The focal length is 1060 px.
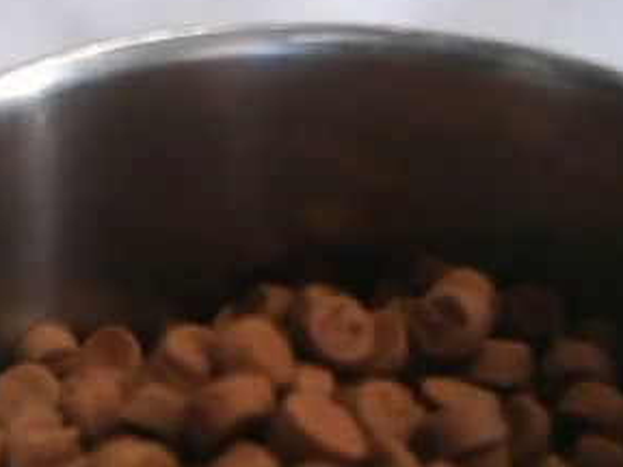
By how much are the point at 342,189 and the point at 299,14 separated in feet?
1.065

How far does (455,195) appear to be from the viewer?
0.401 feet

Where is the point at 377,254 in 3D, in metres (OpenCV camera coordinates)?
(0.008, 0.002, 0.126)

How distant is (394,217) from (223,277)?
21 millimetres

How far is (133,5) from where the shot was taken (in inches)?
18.54

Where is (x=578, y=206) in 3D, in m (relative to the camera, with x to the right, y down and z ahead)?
(0.029, -0.003, 0.116)

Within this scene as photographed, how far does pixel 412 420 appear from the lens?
4.19 inches

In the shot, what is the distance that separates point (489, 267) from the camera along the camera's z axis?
12.4 centimetres

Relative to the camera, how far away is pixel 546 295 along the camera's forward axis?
12.1 centimetres

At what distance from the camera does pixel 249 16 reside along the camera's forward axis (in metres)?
0.446

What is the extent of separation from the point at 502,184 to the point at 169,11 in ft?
1.199

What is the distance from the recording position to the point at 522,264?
123 millimetres

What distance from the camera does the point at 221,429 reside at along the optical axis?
96 millimetres

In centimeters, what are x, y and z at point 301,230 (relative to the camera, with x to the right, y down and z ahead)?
(-0.1, 0.0, 12.5)

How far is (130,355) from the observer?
115 millimetres
